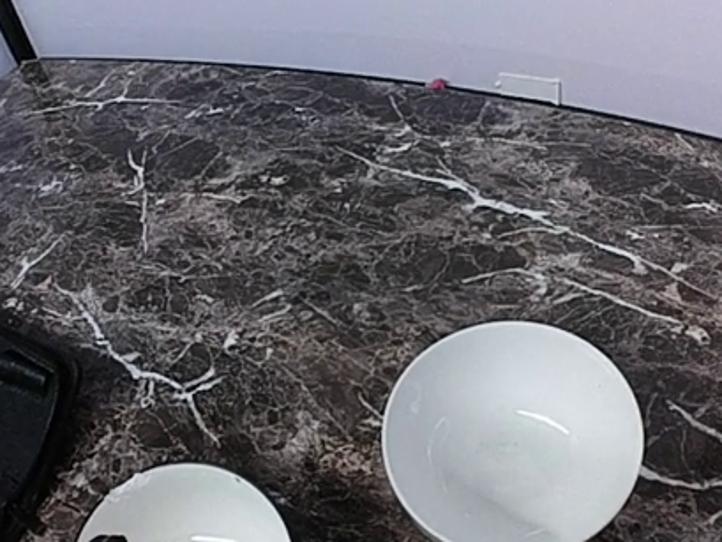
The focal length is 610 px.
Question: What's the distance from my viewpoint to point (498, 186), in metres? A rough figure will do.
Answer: 0.46

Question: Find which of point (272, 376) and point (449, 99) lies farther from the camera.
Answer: point (449, 99)

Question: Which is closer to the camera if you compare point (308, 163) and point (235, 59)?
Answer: point (308, 163)

